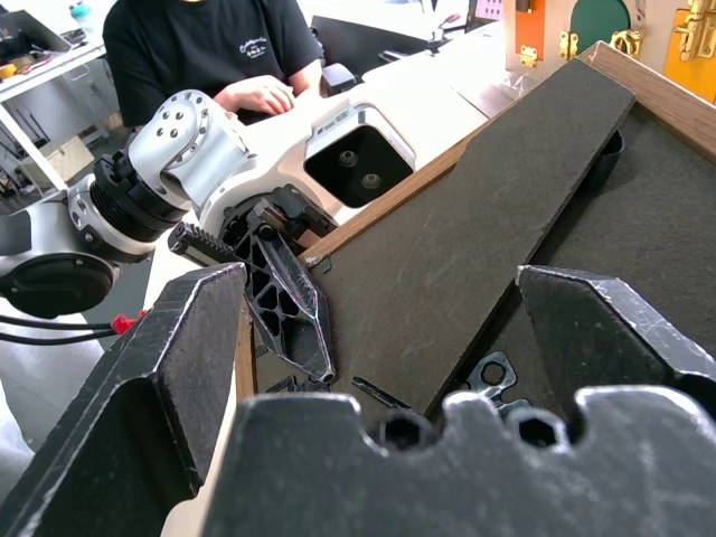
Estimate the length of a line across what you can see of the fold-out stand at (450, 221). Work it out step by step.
True size ~ 13.0 cm
Endpoints: (344, 380), (546, 80)
Apparent size = sqrt((546 - 344)**2 + (380 - 80)**2) = 362 px
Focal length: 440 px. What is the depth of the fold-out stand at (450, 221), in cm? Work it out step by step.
Distance = focal length * true size / apparent size = 440 * 13.0 / 362 = 15.8 cm
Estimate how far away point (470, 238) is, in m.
0.146
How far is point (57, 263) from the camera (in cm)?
26.9
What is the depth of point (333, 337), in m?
0.161
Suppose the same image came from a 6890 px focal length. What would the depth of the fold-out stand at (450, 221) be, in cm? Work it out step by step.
Distance = focal length * true size / apparent size = 6890 * 13.0 / 362 = 247.4 cm
